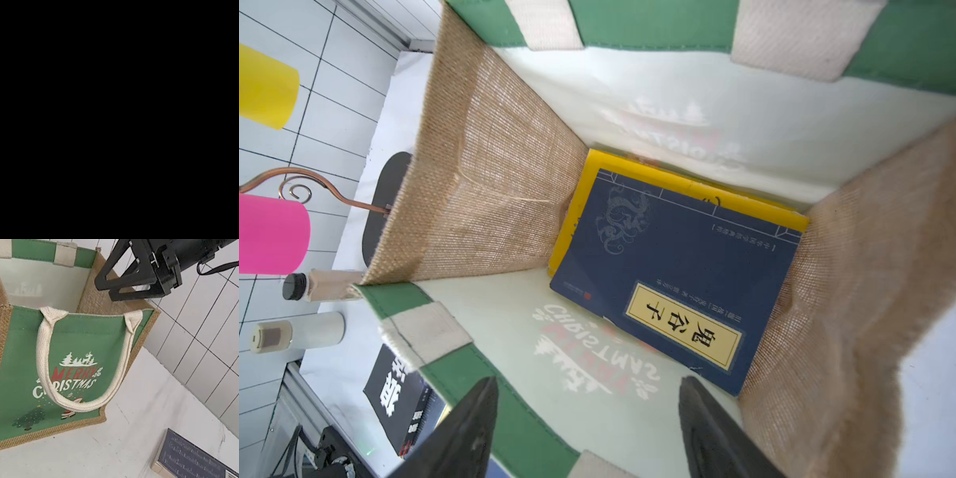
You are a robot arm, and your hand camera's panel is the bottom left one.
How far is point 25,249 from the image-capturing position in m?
0.472

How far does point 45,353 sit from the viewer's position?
0.339 m

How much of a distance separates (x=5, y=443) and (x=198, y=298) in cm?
66.2

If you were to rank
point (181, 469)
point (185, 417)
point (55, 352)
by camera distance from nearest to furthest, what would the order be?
point (55, 352) < point (181, 469) < point (185, 417)

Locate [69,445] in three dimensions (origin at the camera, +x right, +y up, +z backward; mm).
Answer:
(-86, -143, -497)

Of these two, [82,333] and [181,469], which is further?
[181,469]

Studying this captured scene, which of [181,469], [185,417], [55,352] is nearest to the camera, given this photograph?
[55,352]

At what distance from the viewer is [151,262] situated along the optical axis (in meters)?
0.365

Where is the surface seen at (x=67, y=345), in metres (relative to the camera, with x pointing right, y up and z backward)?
(-0.066, 0.013, -0.378)

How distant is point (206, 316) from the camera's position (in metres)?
0.879

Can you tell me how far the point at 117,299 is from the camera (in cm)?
45.9

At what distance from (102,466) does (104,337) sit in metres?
0.213

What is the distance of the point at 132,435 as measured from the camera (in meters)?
0.585

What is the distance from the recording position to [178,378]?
0.951m

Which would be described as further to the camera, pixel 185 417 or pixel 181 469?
pixel 185 417

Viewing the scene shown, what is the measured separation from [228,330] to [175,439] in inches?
14.16

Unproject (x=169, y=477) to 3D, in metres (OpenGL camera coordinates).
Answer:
(0.092, -0.205, -0.526)

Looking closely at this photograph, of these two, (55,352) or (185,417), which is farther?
(185,417)

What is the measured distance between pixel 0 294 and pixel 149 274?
167 mm

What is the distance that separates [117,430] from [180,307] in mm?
482

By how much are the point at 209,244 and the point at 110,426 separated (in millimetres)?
342

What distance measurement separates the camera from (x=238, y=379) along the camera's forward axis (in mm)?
824

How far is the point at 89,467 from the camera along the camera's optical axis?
1.571 feet
